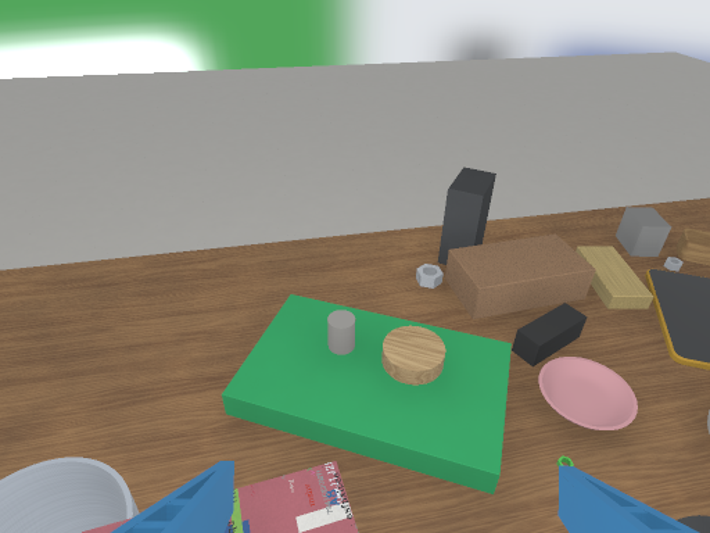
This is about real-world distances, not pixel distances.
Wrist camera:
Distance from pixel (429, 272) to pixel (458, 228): 5.9 cm
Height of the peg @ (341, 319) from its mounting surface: 3.1 cm
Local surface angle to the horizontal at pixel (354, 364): 0 degrees
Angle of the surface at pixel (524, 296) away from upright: 0 degrees
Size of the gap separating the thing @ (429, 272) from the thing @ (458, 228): 2.4 cm
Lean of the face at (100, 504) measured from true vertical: 4 degrees
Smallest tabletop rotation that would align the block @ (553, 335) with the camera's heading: 55 degrees
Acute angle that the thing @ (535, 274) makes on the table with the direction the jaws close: 16 degrees
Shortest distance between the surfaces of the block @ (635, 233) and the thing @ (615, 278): 3.0 cm
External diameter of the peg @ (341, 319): 2.4 cm
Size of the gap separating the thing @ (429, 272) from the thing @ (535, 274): 0.6 cm
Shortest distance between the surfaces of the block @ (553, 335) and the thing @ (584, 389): 1.1 cm
